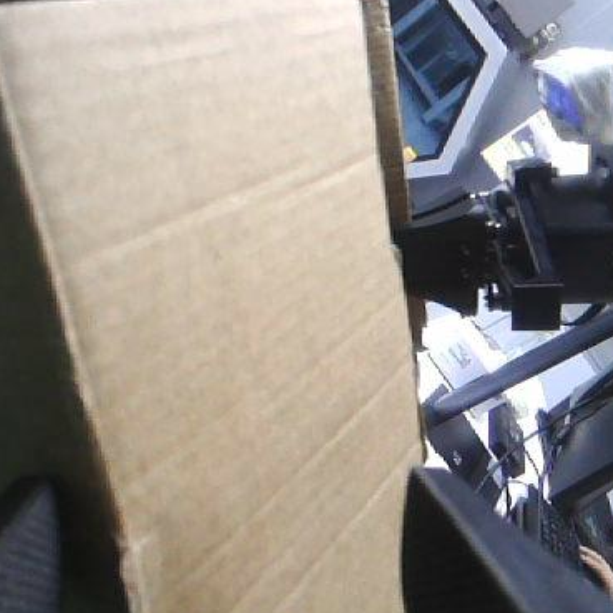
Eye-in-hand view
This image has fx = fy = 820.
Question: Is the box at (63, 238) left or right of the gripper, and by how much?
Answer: I'd say 2.3 cm left.

